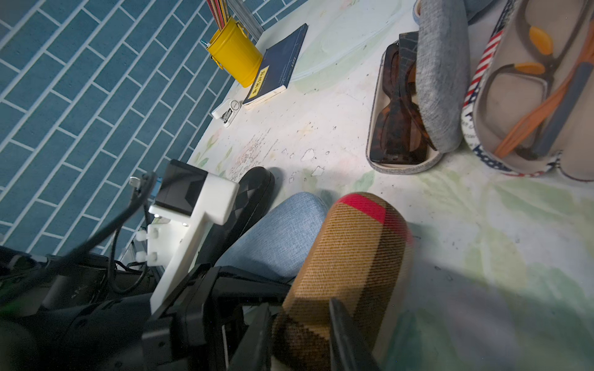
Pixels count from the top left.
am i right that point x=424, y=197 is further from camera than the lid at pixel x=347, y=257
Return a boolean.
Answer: True
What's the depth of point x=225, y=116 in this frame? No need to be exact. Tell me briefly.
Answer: I'd say 515mm.
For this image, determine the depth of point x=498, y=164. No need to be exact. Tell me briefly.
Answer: It's about 120mm away.
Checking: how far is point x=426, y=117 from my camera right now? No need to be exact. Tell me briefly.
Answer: Point x=426, y=117 sits about 122mm away.
